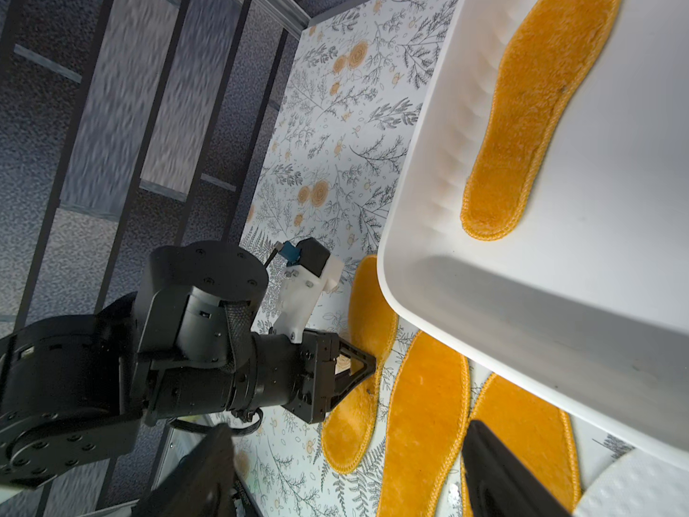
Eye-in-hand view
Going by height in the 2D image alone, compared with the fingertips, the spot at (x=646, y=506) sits lower.
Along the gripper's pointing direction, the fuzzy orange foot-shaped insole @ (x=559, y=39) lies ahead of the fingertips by 0.254 meters.
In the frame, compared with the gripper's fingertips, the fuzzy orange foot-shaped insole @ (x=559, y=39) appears higher.
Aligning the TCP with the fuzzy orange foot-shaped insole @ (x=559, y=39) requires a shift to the right.
